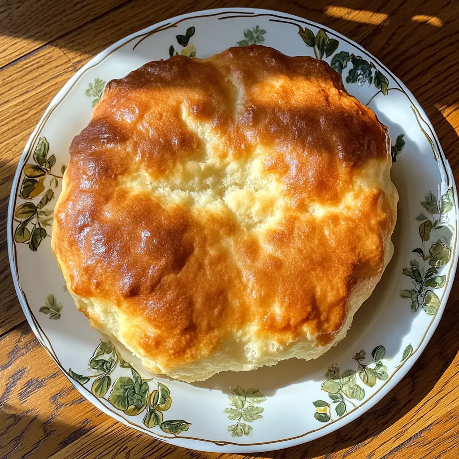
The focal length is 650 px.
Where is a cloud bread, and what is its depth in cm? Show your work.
Location: (225, 210)
Opposite edges: (71, 290), (384, 131)
Size in pixels = √((384 − 71)² + (290 − 131)²) = 351 px
True size ≈ 15.0 cm
Distance from the camera = focal length × true size / size in pixels = 650 × 15.0 / 351 = 27.8 cm
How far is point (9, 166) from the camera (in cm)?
33.8
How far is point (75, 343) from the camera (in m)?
0.301
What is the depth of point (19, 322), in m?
0.328
